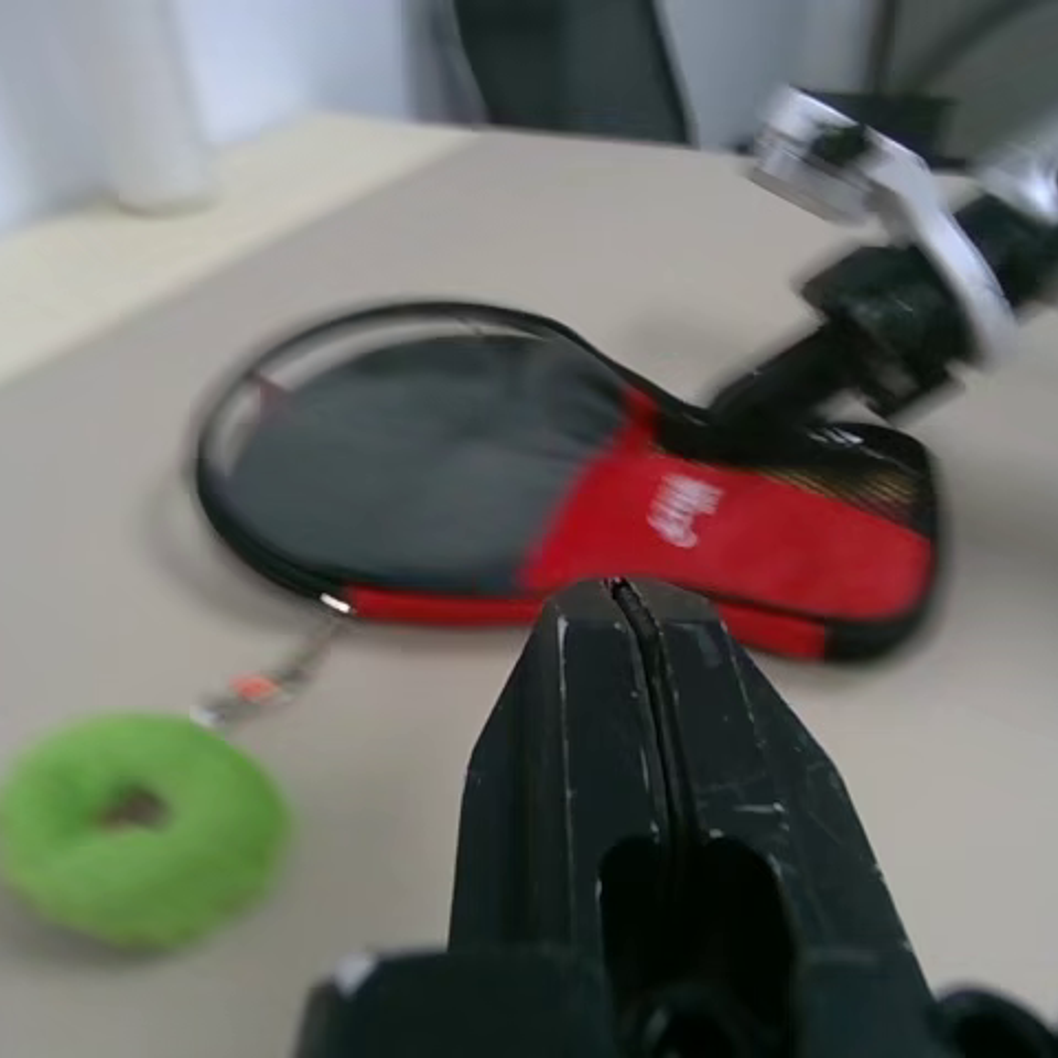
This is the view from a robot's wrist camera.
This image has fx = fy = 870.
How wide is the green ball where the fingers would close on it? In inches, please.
2.7 in
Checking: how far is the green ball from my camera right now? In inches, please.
8.1 in
